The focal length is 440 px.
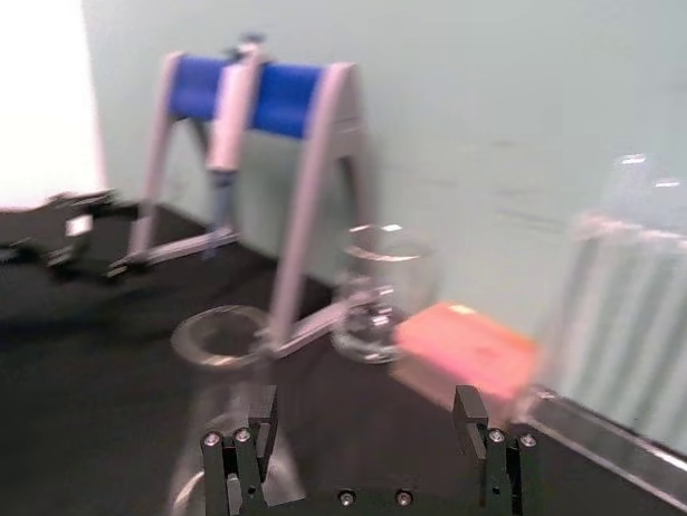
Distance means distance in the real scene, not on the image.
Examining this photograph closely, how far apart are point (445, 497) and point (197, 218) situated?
63.4cm

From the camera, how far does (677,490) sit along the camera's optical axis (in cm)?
32.1

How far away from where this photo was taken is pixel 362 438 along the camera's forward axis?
34.8 cm

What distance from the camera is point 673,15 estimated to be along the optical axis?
294 millimetres

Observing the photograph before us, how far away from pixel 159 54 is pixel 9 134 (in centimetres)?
42.4

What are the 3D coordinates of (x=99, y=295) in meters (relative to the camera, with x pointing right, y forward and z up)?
(-0.286, 0.515, -0.044)

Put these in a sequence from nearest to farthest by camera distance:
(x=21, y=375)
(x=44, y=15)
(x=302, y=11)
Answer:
(x=21, y=375) < (x=302, y=11) < (x=44, y=15)

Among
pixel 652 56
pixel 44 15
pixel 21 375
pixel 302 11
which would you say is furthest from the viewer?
pixel 44 15

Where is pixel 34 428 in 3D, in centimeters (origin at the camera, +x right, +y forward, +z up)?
(-23.4, 33.0, -12.9)

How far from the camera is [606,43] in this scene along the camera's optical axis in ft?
1.06

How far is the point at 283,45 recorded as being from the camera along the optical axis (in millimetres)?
547

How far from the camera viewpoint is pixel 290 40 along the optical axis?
1.760 ft

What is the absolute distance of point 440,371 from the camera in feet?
1.25

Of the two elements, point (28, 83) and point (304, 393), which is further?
point (28, 83)

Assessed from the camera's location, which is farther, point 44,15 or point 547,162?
point 44,15

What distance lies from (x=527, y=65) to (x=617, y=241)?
163 millimetres

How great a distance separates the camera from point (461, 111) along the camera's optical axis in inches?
16.25

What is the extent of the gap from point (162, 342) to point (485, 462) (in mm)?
385

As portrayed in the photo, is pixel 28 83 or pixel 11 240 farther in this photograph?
pixel 28 83

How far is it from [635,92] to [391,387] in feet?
1.01

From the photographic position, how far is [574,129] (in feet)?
1.15

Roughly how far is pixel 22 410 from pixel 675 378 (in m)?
0.52

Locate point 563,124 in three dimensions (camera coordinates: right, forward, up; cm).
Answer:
(18.0, 35.6, 10.9)
